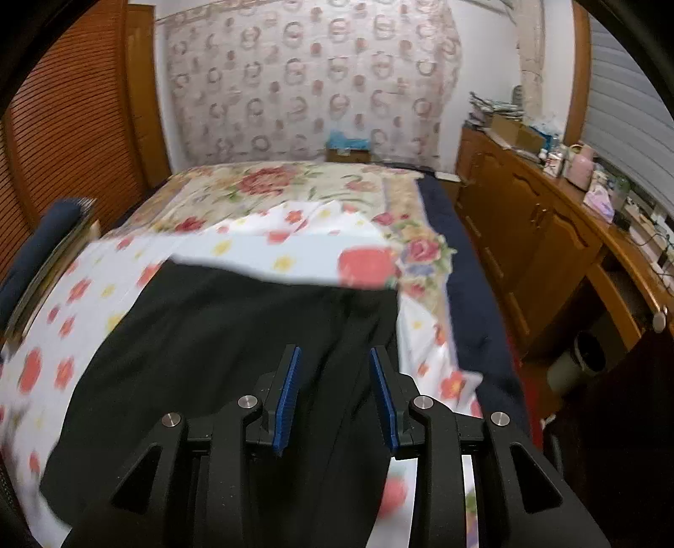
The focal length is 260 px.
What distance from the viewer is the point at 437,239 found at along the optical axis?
0.787 meters

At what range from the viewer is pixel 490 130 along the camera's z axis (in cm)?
122.4

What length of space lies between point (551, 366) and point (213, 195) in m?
1.814

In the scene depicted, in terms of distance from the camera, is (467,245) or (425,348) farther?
(467,245)

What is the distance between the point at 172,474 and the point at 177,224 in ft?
3.350

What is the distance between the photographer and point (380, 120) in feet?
5.262

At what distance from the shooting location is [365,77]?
1381mm

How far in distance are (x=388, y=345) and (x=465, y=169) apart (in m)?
1.922

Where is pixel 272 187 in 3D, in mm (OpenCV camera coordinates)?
(-280, -429, 1052)

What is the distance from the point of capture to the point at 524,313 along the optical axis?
101.0 cm

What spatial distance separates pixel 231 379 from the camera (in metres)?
0.188

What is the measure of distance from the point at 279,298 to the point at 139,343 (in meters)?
0.160

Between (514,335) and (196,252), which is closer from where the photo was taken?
(196,252)

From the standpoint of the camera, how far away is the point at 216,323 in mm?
226

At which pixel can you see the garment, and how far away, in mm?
(219, 350), 207 mm

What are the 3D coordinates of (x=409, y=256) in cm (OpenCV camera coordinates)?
(20.6, -8.4, 71.7)

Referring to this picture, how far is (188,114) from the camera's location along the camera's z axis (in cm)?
152.2

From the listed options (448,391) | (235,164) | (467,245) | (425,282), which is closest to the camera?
(448,391)
